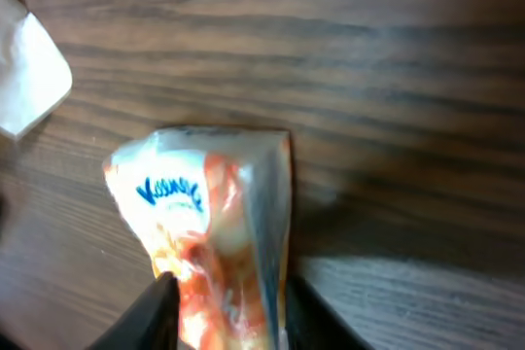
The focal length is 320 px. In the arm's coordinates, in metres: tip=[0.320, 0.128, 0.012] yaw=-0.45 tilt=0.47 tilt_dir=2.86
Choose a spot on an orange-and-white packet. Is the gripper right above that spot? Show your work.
Orange-and-white packet: at (214, 233)
Spot straight below the gripper: (239, 289)
Gap right in the picture ~ -0.003 m
Gap up in the picture ~ 0.025 m
Picture right, in the arm's axes = (cos(yaw), sin(yaw)) = (cos(-0.45), sin(-0.45)) = (0.900, -0.435)
Picture up, in the arm's axes = (-sin(yaw), cos(yaw)) = (0.435, 0.900)
Move = gap right * picture right + gap up * picture up = -0.003 * (0.900, -0.435) + 0.025 * (0.435, 0.900) = (0.008, 0.024) m
Goal = tip + move = (0.320, 0.128) + (0.008, 0.024) = (0.328, 0.152) m
Distance to move = sqrt(0.008**2 + 0.024**2) = 0.025 m
Lined up (within 0.02 m)? 0.025 >= 0.02, so no
